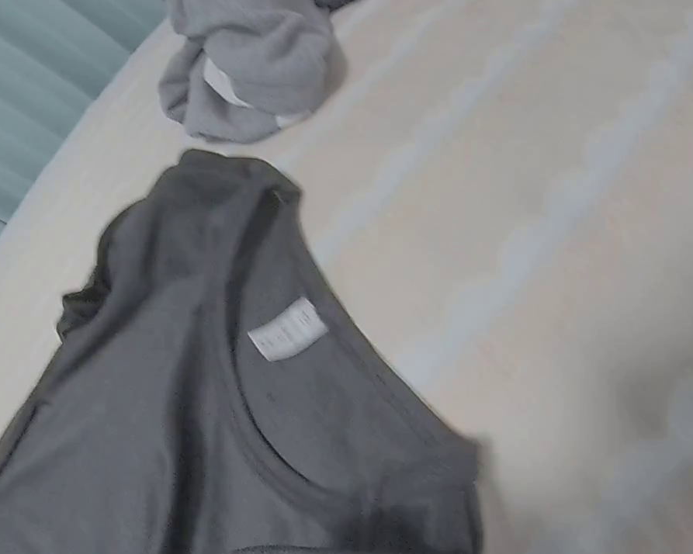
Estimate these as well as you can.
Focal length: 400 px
delta depth the spot at (162, 161) vs the spot at (511, 295)? [centimetres] Answer: 22.2 centimeters
Along the viewing direction, how far away is the spot at (228, 86)? [centimetres] Answer: 28.5 centimeters
What's the depth to the spot at (441, 511)? [centimetres] Answer: 11.4 centimeters
Between the spot at (417, 295) and the spot at (46, 479), which is nearer the lens? Answer: the spot at (417, 295)
what is distance of the spot at (531, 304) to the camera
[centimetres] Answer: 14.4 centimeters
If you measured straight from the spot at (46, 479) to the spot at (417, 295) with a ruler, what would you get? [centimetres] Answer: 27.8 centimeters
How far are the spot at (441, 511) and the spot at (531, 304) from each other? [centimetres] Answer: 7.5 centimeters
